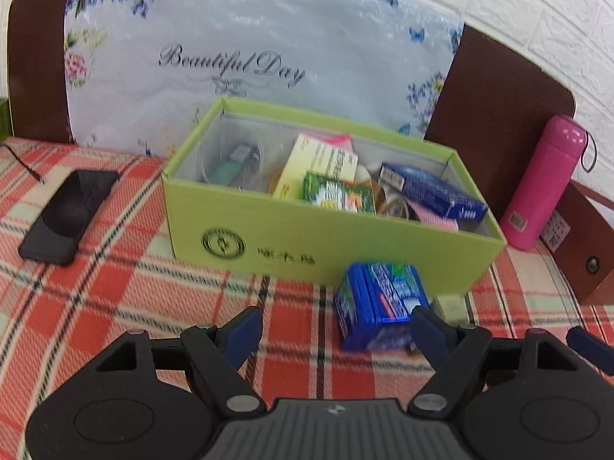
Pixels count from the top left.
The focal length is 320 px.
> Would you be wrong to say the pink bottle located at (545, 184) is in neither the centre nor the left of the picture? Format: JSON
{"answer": "no"}
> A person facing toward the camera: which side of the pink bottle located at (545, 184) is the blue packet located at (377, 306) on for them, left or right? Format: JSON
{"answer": "right"}
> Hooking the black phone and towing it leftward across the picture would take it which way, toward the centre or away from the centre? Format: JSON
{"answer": "away from the centre"}
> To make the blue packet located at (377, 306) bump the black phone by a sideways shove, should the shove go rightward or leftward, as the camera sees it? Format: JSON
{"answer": "leftward"}
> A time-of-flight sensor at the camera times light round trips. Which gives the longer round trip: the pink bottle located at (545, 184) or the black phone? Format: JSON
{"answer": "the pink bottle"}
